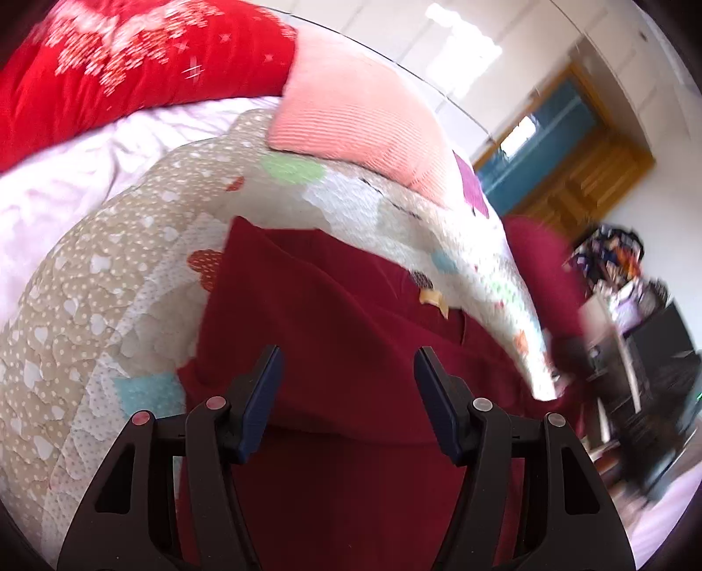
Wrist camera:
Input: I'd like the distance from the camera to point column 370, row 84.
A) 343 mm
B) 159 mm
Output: A
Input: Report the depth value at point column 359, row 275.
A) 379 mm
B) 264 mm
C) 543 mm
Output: B
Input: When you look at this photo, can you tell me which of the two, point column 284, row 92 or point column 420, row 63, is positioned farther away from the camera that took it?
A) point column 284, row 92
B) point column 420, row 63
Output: B
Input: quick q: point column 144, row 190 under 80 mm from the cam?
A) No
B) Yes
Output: A
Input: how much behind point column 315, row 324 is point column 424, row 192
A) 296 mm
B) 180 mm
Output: A
